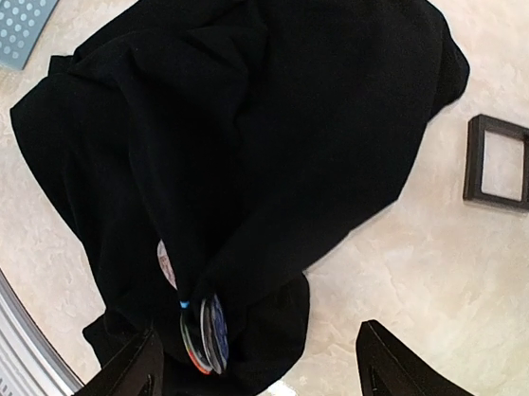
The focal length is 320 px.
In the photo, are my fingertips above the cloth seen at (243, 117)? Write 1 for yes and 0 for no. 0
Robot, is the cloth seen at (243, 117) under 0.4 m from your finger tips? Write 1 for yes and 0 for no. 1
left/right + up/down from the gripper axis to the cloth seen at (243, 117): left: 0.007 m / up: 0.028 m
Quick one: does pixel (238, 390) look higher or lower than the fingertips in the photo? lower
